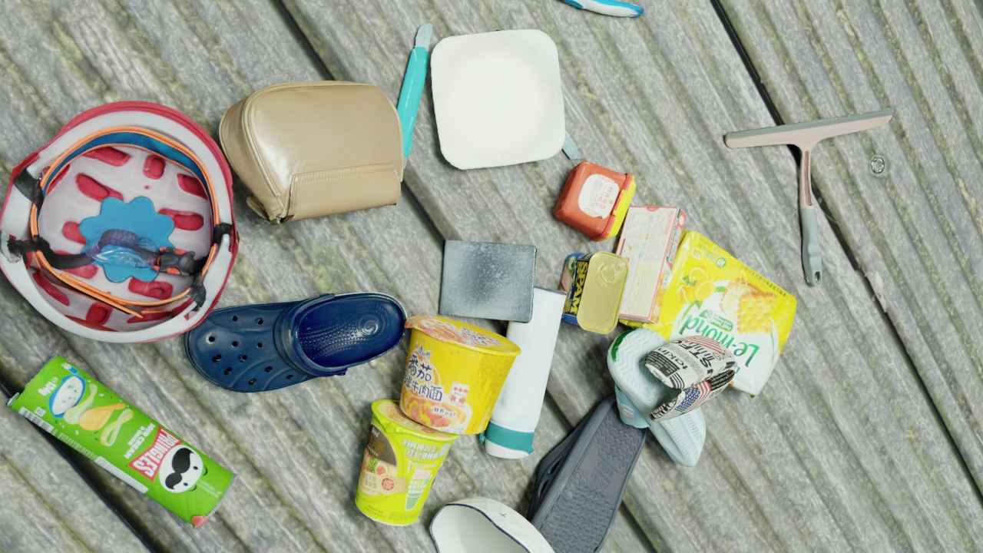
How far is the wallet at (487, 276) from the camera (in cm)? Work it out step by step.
Edge pixels: (441, 277), (534, 284)
Physical size across the view ~ 11.6 cm
Size in pixels = sqrt((534 - 441)**2 + (284 - 277)**2) = 93 px
Focal length ~ 700 px
Distance = focal length * physical size / size in pixels = 700 * 11.6 / 93 = 87.3 cm
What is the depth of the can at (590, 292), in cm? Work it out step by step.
Edge pixels: (600, 251), (600, 334)
Physical size across the view ~ 10.8 cm
Size in pixels = 334 - 251 = 83 px
Distance = focal length * physical size / size in pixels = 700 * 10.8 / 83 = 91.1 cm
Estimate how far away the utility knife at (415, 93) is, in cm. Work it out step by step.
Edge pixels: (431, 24), (404, 163)
Physical size across the view ~ 17.5 cm
Size in pixels = sqrt((431 - 404)**2 + (163 - 24)**2) = 142 px
Distance = focal length * physical size / size in pixels = 700 * 17.5 / 142 = 86.3 cm
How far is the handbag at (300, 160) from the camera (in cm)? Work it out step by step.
Edge pixels: (222, 150), (404, 150)
Physical size across the view ~ 20.2 cm
Size in pixels = 404 - 222 = 182 px
Distance = focal length * physical size / size in pixels = 700 * 20.2 / 182 = 77.7 cm
